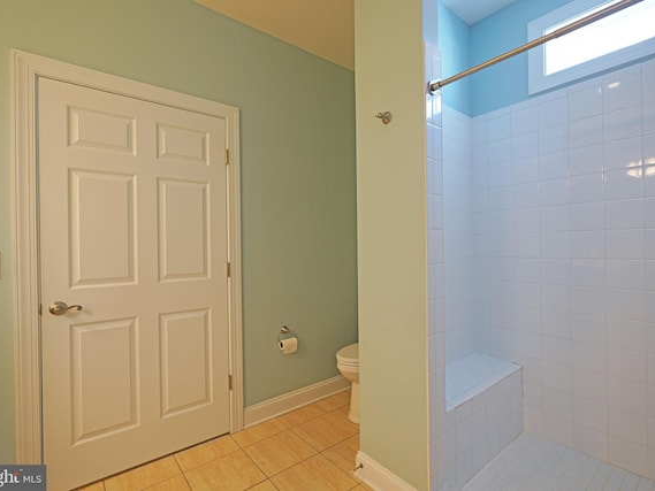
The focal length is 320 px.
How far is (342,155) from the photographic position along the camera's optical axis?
8.25 feet

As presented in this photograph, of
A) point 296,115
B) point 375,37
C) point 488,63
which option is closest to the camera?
point 488,63

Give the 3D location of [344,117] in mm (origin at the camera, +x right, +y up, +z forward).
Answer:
(140, 1016, 2522)

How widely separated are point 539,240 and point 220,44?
2.22 meters

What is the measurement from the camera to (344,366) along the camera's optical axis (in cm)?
198

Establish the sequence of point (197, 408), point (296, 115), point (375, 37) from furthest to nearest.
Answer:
point (296, 115)
point (197, 408)
point (375, 37)

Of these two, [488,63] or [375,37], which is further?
[375,37]

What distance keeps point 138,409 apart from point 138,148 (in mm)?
1349

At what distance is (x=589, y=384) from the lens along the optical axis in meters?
1.63

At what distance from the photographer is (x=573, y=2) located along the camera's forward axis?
1677 mm

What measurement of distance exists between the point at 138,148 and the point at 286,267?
1085mm

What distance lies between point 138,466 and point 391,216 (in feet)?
5.89

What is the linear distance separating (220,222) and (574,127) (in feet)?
6.70

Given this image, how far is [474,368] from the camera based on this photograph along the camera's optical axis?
186 centimetres

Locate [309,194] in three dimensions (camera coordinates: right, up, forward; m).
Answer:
(-0.13, 0.37, 2.30)

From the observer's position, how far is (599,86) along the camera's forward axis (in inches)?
62.5

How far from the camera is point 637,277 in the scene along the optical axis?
58.3 inches

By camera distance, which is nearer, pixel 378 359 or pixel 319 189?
pixel 378 359

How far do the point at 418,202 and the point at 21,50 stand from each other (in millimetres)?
1844

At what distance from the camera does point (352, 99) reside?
259 cm

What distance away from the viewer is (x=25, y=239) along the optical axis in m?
1.42

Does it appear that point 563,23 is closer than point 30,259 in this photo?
No

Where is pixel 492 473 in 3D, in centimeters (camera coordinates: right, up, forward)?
(81, -111, 153)
